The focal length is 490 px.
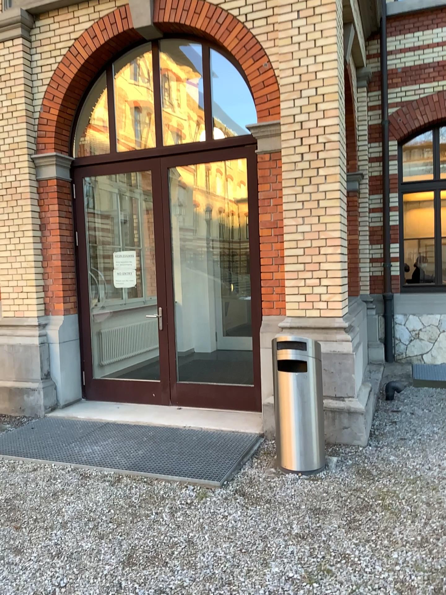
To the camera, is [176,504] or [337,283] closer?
[176,504]

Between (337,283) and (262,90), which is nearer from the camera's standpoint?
(337,283)

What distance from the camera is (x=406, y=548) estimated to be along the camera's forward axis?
2.72 m

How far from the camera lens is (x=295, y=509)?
126 inches

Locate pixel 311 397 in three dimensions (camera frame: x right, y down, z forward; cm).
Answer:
(67, 80, 372)

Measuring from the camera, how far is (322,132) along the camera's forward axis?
442 cm

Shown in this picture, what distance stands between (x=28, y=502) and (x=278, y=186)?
3298mm

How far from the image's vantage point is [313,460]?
375 centimetres

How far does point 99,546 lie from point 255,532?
91 centimetres

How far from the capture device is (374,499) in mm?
3275

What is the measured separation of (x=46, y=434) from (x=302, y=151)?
11.6 feet

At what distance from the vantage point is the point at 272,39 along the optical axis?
452cm

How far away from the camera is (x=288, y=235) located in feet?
14.9

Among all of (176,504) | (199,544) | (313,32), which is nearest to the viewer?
(199,544)

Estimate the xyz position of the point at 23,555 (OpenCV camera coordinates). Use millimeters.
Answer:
(-1109, 1475, 2748)

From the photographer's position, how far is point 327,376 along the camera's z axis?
14.2 ft

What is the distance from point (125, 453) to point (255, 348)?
1561 millimetres

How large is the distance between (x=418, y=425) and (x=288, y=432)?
1637mm

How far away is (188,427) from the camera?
15.7 ft

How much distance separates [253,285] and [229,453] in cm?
162

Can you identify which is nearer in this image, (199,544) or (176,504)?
(199,544)

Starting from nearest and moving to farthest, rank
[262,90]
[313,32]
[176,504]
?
[176,504]
[313,32]
[262,90]

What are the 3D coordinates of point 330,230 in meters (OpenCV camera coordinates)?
(0.96, -0.54, 4.39)
